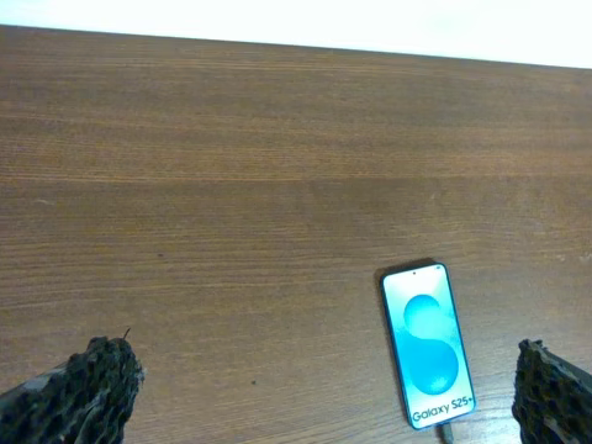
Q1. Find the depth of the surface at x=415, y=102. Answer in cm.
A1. 45.3cm

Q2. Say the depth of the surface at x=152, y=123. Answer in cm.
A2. 40.0cm

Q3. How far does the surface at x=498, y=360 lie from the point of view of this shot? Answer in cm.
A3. 42.1cm

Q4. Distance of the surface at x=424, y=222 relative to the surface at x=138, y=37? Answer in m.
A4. 0.350m

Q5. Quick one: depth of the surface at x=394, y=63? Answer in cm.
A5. 45.7cm

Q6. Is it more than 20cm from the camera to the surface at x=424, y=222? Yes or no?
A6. yes

